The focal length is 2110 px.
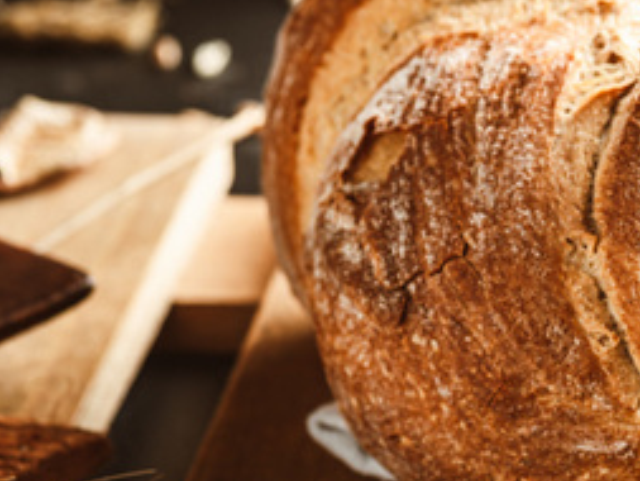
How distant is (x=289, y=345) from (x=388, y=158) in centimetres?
37

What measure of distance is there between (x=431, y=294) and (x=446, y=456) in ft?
0.36

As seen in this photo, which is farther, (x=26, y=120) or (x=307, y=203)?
(x=26, y=120)

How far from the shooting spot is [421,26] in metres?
1.45

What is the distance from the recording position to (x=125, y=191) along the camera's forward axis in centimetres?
192

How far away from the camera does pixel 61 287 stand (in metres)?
1.63

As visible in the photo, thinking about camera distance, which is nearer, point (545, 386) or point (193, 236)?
point (545, 386)

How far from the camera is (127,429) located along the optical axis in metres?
1.66

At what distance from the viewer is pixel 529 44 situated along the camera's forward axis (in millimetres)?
1326

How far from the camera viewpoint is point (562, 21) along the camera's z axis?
4.43 feet

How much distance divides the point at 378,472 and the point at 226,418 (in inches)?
5.7

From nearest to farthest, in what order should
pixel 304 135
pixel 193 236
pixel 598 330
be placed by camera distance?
1. pixel 598 330
2. pixel 304 135
3. pixel 193 236

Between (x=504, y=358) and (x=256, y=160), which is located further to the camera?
(x=256, y=160)

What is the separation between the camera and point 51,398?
1.63 metres

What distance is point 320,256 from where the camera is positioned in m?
1.36

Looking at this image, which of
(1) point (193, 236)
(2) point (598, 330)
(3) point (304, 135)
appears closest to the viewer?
(2) point (598, 330)

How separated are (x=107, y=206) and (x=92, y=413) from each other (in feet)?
1.11

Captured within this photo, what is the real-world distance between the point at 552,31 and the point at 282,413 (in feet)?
1.28

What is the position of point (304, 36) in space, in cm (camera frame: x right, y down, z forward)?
(-1, -15, 153)

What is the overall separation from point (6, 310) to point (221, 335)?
232 mm

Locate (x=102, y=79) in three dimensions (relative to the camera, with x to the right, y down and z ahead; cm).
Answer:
(-25, -19, 243)

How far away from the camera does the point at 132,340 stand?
5.55 feet

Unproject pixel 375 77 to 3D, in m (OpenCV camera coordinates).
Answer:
(0.04, -0.11, 1.47)
